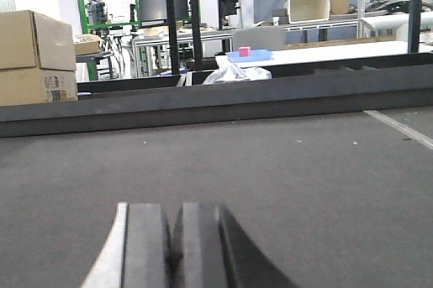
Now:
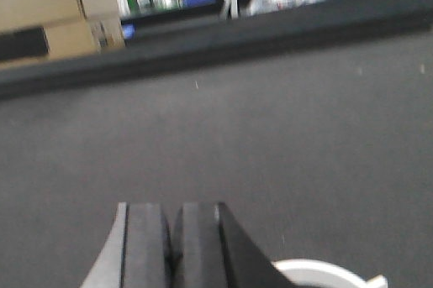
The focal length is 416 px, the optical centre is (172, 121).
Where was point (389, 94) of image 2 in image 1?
[325, 162]
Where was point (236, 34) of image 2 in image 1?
[187, 99]
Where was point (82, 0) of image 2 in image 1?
[40, 51]
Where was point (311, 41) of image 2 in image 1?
[256, 113]
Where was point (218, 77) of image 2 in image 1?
[166, 137]
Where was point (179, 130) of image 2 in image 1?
[122, 181]
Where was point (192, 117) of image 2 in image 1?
[137, 171]
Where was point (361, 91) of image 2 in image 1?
[299, 158]
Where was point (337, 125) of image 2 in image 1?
[276, 185]
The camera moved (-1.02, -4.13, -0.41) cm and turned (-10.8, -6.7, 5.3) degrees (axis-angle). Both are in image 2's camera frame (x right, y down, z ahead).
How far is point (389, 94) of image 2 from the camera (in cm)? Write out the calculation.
In image 1: (325, 162)
Lens distortion: small
Without the rotation = (325, 162) rotated by (10.8, 6.7, -5.3) degrees = (383, 66)
Disparity in y = 66 − 94 = -28 px
Pixels from centre = 66 − 121 = -55 px
Depth = (focal length × move down − pixels from centre × move ahead) ÷ disparity = (416 × (-4.13) − (-55) × (-0.41)) ÷ (-28) = (-1718.08 − 22.55) ÷ (-28) = -1740.63 ÷ (-28) = 62.2 cm
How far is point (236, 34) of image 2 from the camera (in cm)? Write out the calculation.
In image 1: (187, 99)
Lens distortion: small
Without the rotation = (187, 99) rotated by (10.8, 6.7, -5.3) degrees = (231, 14)
Disparity in y = 14 − 34 = -20 px
Pixels from centre = 14 − 121 = -107 px
Depth = (focal length × move down − pixels from centre × move ahead) ÷ disparity = (416 × (-4.13) − (-107) × (-0.41)) ÷ (-20) = (-1718.08 − 43.87) ÷ (-20) = -1761.95 ÷ (-20) = 88.1 cm
